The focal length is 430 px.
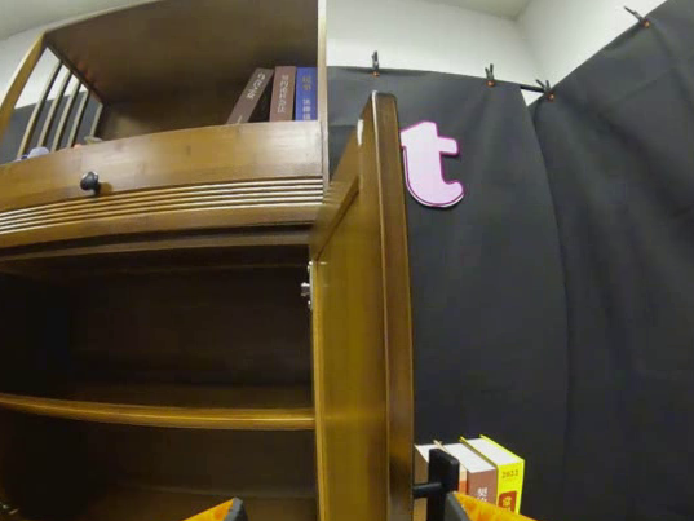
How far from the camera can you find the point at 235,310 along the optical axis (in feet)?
2.459

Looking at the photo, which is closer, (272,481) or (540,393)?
(272,481)

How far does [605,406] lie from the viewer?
805mm

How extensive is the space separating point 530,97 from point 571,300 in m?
0.786

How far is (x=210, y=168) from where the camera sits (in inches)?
17.25

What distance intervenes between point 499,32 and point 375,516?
249.2cm

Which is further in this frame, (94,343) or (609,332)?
(609,332)

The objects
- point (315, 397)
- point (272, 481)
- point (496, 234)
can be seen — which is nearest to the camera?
point (315, 397)

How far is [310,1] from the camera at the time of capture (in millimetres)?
625

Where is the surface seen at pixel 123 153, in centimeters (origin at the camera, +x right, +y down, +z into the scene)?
(-27.0, -15.7, 43.8)

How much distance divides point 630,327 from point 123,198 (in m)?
1.011

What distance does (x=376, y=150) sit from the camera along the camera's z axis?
6.44 inches

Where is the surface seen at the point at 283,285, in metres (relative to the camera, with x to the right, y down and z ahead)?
(-0.119, 0.051, 0.766)

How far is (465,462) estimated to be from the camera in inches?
18.26

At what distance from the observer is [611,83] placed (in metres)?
0.844

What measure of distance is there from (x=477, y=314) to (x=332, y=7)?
6.362ft

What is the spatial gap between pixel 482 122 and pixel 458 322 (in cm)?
67.1

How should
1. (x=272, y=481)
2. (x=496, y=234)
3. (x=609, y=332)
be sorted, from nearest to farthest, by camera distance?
(x=272, y=481) → (x=609, y=332) → (x=496, y=234)

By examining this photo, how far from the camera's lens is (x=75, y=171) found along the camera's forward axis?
16.81 inches

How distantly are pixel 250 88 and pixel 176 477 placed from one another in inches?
35.21

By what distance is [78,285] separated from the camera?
73.6 cm

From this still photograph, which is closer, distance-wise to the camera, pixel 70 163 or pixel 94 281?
pixel 70 163

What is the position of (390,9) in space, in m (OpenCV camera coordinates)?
(0.239, -1.553, 1.843)
